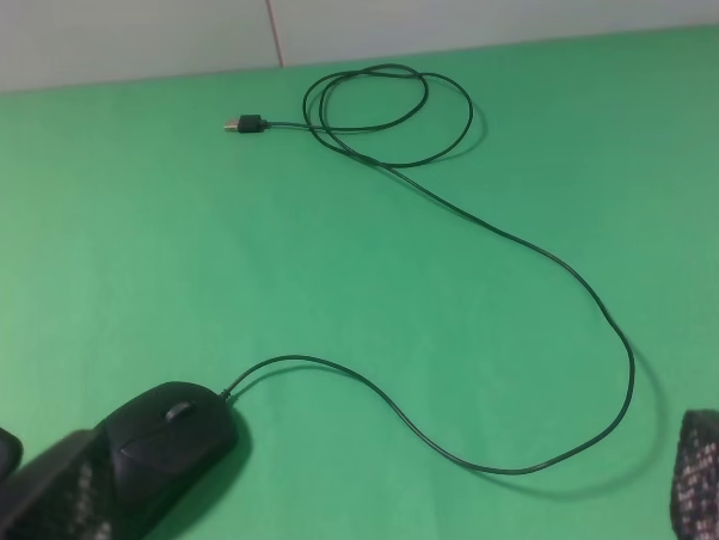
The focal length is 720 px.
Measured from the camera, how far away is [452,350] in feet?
1.44

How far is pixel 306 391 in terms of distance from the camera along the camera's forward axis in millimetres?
429

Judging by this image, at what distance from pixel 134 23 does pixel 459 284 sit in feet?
1.24

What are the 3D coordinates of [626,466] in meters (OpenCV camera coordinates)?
(0.139, 0.103, 0.378)

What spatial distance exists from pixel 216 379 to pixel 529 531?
200 millimetres

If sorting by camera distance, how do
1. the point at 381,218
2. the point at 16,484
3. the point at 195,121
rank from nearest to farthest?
the point at 16,484
the point at 381,218
the point at 195,121

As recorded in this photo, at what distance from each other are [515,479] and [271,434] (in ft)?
0.45

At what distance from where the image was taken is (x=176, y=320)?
47.7 centimetres

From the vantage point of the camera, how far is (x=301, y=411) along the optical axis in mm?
420

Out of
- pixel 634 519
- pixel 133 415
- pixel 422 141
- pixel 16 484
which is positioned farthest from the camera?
pixel 422 141

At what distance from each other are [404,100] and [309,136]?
0.298 ft

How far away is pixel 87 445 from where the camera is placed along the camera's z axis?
0.11m

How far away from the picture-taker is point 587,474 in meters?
0.38

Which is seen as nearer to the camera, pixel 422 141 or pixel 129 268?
pixel 129 268

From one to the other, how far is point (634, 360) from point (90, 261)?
374 mm

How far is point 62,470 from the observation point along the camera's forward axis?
103mm

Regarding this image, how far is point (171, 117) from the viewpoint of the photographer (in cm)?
64.0

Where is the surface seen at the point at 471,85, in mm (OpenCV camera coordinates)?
(98, -162, 632)

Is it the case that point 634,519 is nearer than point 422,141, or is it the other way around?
point 634,519

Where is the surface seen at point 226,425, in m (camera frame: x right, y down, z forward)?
(-0.074, 0.086, 0.401)

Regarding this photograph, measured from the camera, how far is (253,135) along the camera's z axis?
0.61 metres

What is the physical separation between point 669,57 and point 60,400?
0.56 meters

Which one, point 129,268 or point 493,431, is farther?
point 129,268
